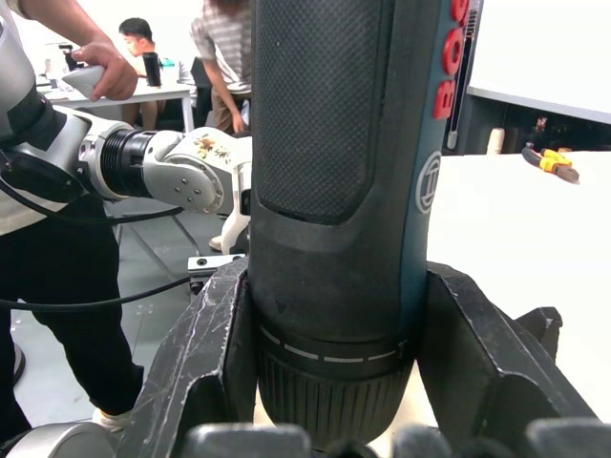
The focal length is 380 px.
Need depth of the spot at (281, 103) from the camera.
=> 6.4 cm
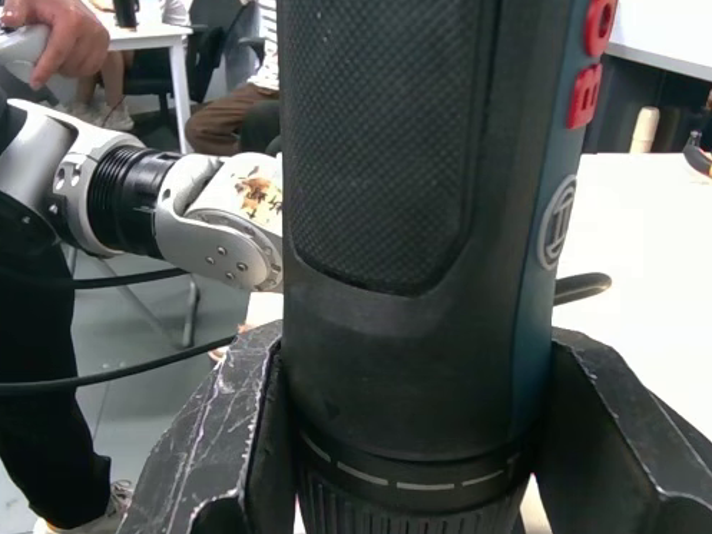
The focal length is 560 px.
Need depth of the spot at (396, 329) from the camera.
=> 6.4 cm
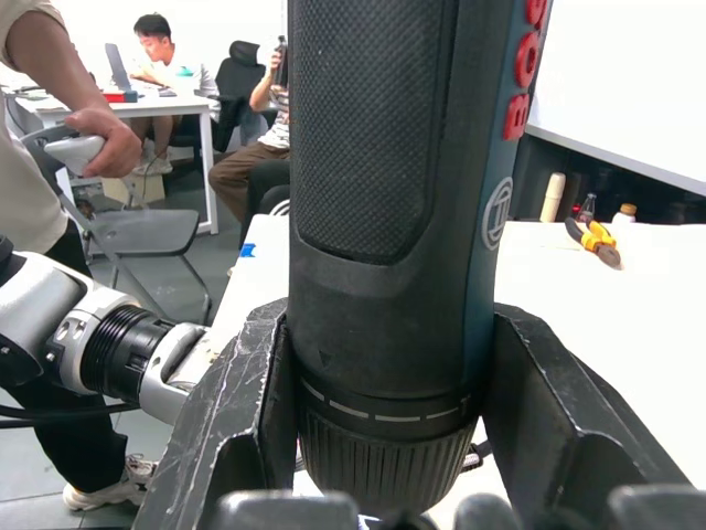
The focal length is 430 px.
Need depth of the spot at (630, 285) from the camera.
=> 55.5 cm
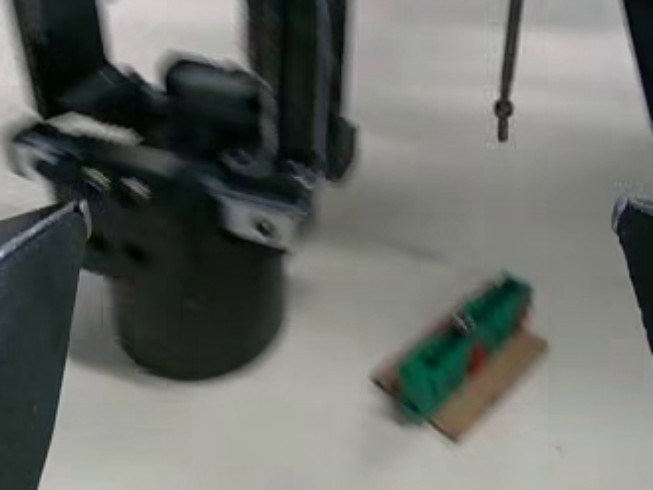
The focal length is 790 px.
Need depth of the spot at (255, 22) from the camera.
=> 15.0 cm
